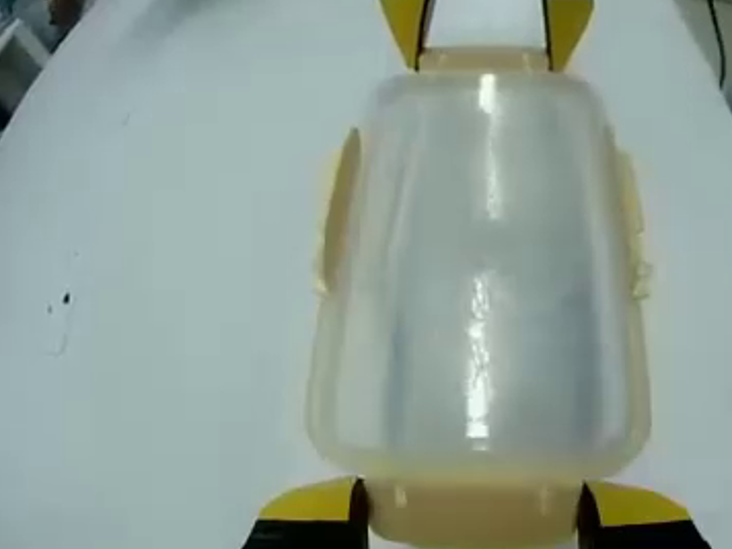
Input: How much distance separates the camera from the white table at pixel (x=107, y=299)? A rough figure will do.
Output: Approx. 33 centimeters.
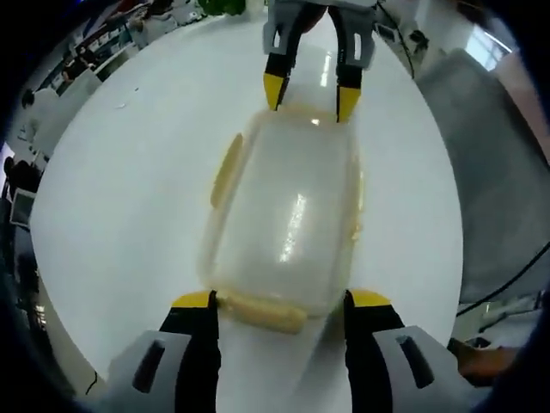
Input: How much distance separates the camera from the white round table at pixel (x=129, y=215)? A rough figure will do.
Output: Approx. 14 centimeters.
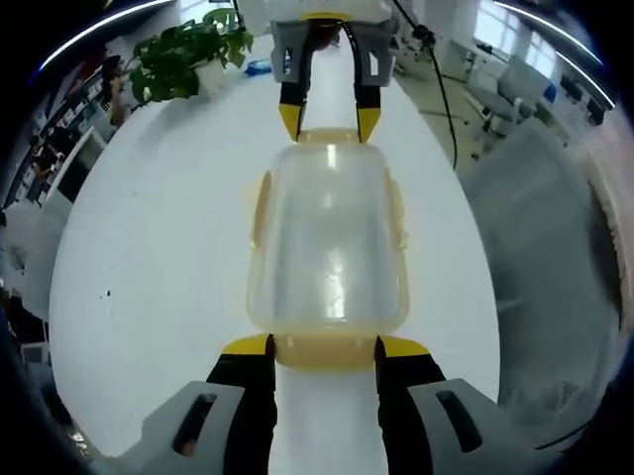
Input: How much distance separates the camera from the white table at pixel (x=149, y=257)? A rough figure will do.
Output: Approx. 23 centimeters.
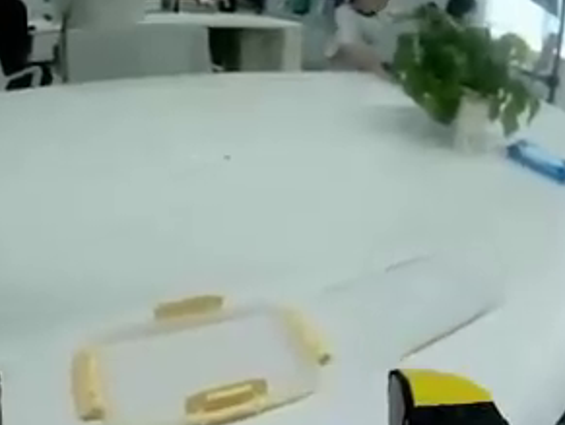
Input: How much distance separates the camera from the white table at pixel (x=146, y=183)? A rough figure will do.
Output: Approx. 56 centimeters.
